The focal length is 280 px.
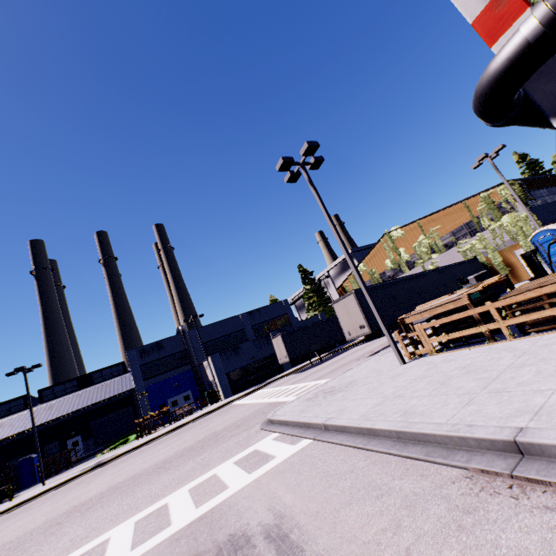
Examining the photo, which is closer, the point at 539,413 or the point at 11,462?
the point at 539,413

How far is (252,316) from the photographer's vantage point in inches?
1738

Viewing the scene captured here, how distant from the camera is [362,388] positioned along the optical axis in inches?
383

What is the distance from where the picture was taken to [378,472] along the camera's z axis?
190 inches

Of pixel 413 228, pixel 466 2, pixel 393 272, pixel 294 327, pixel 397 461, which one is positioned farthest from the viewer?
pixel 294 327

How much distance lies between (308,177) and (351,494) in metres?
11.6

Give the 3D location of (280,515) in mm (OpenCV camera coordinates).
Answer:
(37, 4096, 4793)

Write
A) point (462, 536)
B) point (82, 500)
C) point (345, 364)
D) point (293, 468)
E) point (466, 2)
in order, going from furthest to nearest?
point (345, 364) > point (82, 500) > point (466, 2) > point (293, 468) > point (462, 536)

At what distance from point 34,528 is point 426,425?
15872 millimetres

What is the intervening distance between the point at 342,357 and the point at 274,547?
2147 cm

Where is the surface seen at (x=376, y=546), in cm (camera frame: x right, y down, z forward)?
(117, 320, 331)

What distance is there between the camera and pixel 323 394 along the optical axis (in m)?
11.5

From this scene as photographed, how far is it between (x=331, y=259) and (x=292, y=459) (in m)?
69.3

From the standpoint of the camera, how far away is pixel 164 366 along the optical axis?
3678 cm

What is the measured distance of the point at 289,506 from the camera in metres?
4.96

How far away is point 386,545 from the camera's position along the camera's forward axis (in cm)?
328

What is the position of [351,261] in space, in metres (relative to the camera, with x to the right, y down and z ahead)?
(3.10, -0.72, 11.73)

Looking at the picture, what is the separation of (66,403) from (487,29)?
48150mm

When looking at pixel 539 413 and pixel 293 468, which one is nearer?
pixel 539 413

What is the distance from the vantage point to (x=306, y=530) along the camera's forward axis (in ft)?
13.6

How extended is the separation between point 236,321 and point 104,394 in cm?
1913

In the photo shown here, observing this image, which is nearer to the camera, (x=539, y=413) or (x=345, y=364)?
(x=539, y=413)

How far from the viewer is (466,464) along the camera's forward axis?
3941 millimetres
